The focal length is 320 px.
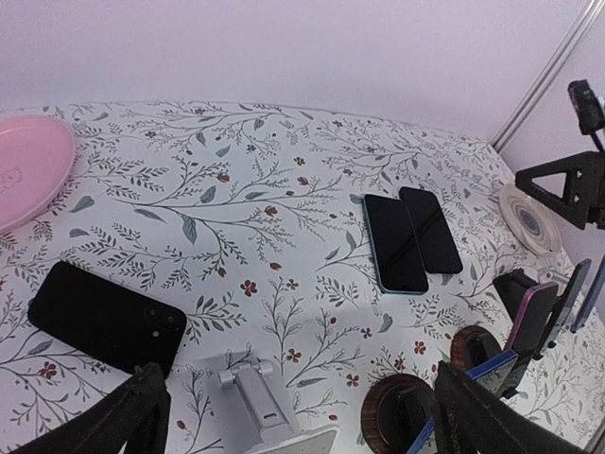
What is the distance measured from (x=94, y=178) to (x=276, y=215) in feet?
0.749

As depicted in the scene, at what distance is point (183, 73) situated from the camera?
43.2 cm

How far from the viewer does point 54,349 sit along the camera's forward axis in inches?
8.27

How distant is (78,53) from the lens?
340 millimetres

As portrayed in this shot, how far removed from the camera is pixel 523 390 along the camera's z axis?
0.318 metres

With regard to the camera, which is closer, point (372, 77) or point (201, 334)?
point (201, 334)

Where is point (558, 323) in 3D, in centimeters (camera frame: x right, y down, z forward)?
(35.9, 14.0, 33.3)

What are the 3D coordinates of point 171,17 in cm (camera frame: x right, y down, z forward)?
(-17.4, -27.9, 35.5)

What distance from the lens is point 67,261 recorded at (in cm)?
26.2

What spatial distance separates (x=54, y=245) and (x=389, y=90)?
1.935ft

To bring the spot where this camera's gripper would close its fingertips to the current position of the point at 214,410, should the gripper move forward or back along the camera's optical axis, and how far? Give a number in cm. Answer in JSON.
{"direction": "forward", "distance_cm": 13.6}

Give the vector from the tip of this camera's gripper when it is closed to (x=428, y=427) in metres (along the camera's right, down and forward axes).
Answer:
(0.089, 0.091, 0.087)

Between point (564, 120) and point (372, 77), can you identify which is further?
point (564, 120)

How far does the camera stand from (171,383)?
0.232 m

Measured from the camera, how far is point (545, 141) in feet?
2.099

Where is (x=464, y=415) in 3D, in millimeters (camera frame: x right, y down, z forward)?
(45, 53, 69)

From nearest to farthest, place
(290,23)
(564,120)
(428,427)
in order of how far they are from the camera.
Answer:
(428,427), (290,23), (564,120)

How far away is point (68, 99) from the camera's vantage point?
1.271ft

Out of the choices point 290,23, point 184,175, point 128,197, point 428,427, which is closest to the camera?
point 428,427

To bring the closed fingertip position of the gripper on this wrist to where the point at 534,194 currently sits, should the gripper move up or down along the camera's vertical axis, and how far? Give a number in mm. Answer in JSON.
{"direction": "up", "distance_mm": 77}

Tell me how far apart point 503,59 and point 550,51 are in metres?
0.178

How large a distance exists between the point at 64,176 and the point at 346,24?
0.448 meters

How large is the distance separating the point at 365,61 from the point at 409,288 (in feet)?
1.259

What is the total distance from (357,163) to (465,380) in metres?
0.442

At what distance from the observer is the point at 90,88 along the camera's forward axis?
0.390 m

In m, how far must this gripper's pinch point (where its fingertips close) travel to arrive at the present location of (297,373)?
0.197

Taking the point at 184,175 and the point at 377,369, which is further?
the point at 184,175
